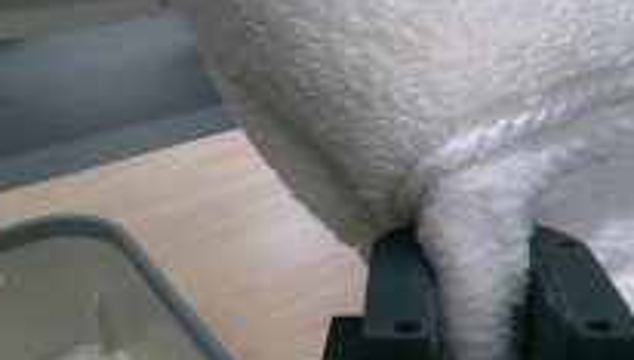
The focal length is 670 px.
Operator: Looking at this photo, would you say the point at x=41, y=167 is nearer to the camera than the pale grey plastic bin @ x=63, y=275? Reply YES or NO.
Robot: NO
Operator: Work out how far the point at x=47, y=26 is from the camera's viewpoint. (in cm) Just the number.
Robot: 145.0
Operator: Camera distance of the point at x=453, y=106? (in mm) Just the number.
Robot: 96
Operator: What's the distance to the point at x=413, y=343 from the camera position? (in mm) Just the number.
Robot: 74
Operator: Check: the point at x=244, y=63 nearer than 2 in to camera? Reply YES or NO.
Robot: NO
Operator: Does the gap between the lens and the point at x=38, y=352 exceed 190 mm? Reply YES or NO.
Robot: YES
